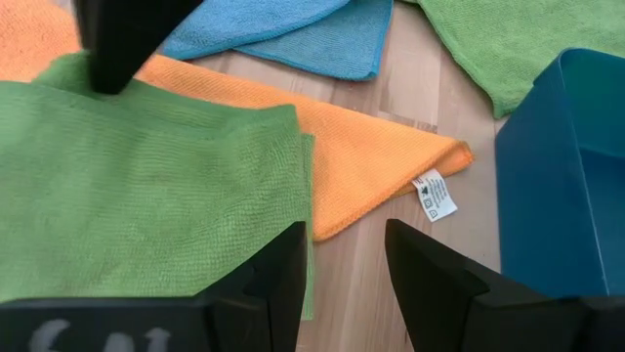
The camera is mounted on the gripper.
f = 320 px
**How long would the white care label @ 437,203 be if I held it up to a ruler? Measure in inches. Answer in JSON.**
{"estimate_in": 1.1}

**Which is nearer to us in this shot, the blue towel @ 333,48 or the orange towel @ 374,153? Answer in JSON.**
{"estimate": "orange towel"}

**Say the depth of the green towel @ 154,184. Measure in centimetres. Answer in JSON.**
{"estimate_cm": 14.8}

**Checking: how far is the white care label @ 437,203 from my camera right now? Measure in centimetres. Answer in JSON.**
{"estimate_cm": 19.6}

